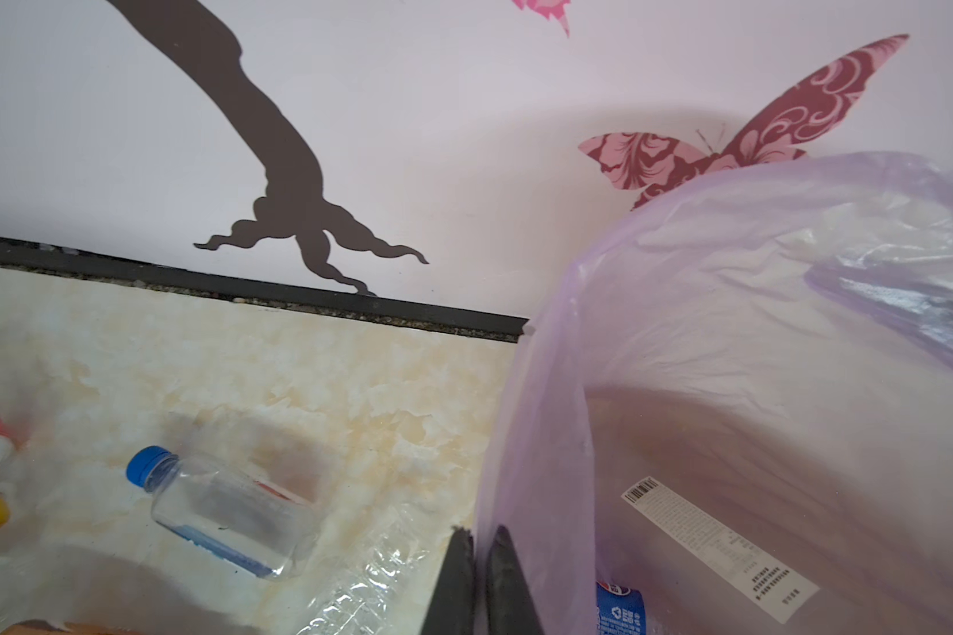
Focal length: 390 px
Measured across, the blue-capped bottle located at (221, 508) comes to 6.9 centimeters.
The z-distance from the camera to the blue-capped bottle located at (221, 508) is 31.3 centimeters.
Lengthwise, the blue-capped bottle located at (221, 508) comes in at around 16.0 centimeters.
